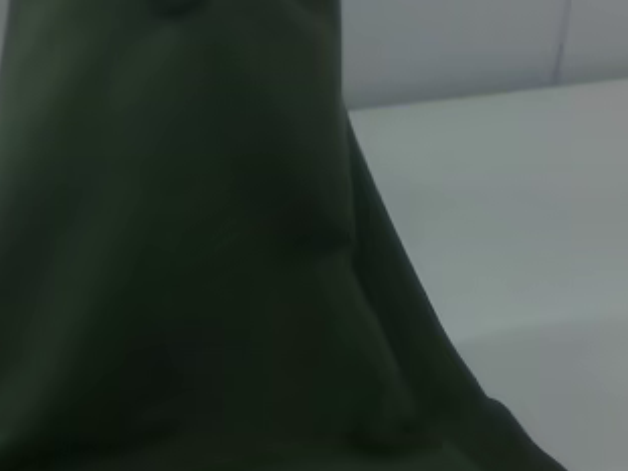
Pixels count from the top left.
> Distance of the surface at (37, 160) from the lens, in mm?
Approximately 490 mm
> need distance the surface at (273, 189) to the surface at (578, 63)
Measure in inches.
Approximately 24.8 in
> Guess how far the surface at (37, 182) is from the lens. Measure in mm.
Approximately 490 mm
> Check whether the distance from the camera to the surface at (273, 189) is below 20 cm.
No
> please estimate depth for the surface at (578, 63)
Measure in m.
Approximately 1.077 m
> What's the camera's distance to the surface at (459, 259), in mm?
Approximately 722 mm
